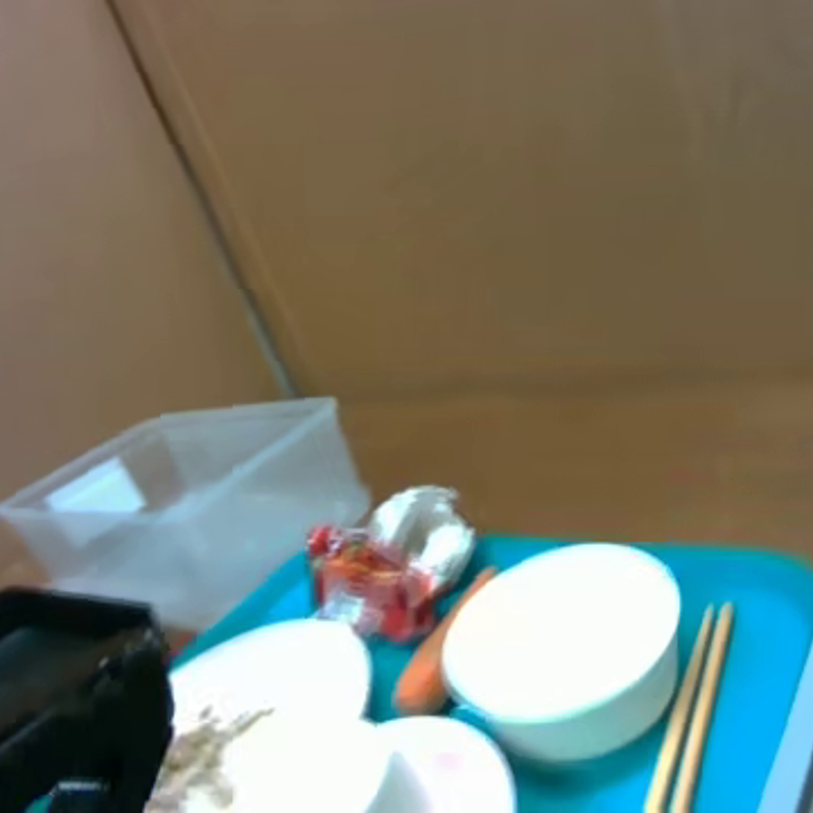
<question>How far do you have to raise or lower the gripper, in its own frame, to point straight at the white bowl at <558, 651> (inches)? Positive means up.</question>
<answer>-7.4</answer>
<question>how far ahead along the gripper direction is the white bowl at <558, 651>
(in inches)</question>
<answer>8.0</answer>
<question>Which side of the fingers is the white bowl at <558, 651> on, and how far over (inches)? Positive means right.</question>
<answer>0.8</answer>
